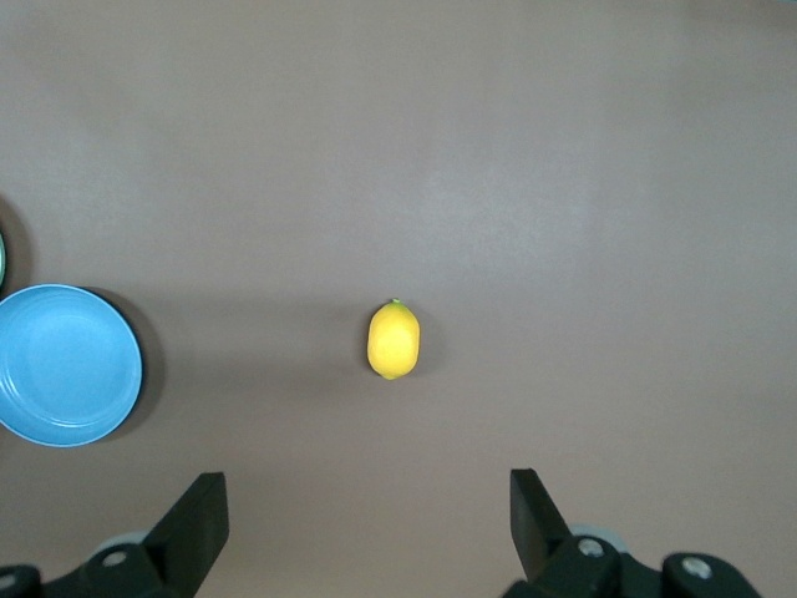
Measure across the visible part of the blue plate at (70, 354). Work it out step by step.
True size ~ 19.4 cm
Edges: (70, 287), (70, 446)
Apparent size = 446 - 287 = 159 px
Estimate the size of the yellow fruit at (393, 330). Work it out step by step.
True size ~ 9.1 cm
Edges: (393, 299), (393, 378)
Apparent size = 378 - 299 = 79 px
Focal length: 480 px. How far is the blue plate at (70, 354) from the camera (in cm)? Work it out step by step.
Distance = focal length * true size / apparent size = 480 * 19.4 / 159 = 58.6 cm
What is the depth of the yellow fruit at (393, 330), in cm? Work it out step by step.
Distance = focal length * true size / apparent size = 480 * 9.1 / 79 = 55.3 cm
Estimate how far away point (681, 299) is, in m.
0.593
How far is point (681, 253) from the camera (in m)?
0.588
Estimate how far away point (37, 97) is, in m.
0.566
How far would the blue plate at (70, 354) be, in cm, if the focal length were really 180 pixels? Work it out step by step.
Distance = focal length * true size / apparent size = 180 * 19.4 / 159 = 22.0 cm
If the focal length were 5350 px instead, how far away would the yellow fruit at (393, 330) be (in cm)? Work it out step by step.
Distance = focal length * true size / apparent size = 5350 * 9.1 / 79 = 616.3 cm
